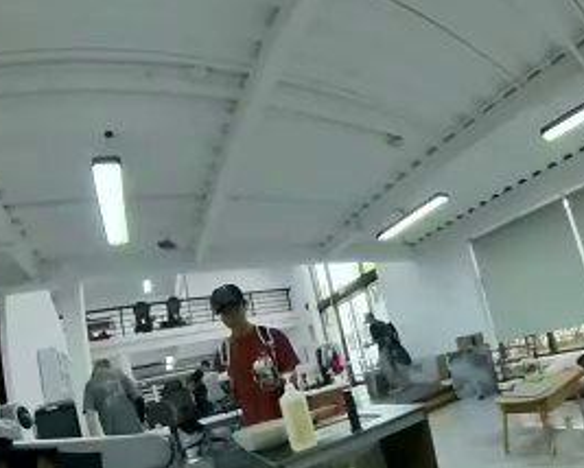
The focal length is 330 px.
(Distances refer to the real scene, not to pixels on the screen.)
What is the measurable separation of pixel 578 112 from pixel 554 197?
189.7cm

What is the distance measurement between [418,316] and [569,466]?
3760mm

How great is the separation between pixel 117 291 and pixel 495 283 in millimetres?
5452

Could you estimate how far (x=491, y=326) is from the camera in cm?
413.6

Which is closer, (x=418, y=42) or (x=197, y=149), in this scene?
(x=418, y=42)

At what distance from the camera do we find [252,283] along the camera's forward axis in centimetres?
484.0

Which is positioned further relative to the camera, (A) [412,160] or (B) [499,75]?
(A) [412,160]

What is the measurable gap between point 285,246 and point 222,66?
283.5 centimetres

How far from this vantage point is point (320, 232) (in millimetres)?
4684

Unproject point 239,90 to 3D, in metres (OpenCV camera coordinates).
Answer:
(-0.361, -0.937, 2.289)

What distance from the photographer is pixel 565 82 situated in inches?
77.06

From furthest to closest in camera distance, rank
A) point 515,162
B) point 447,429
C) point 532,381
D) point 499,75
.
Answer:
point 515,162 → point 447,429 → point 499,75 → point 532,381

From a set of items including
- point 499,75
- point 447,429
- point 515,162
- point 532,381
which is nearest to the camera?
point 532,381

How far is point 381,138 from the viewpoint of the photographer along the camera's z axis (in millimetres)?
2952

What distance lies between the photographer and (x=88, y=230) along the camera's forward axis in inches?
134.39

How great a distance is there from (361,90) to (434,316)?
3772mm

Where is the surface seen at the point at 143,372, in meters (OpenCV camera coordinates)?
(-2.130, 1.756, 4.330)

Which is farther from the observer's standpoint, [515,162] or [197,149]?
[515,162]

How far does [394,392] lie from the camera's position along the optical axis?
4091 millimetres

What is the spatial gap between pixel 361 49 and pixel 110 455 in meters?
2.373

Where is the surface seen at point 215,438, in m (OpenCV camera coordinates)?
(-1.062, 2.377, 3.602)

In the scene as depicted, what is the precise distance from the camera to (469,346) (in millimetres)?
4202

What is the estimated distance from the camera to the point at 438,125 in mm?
2804
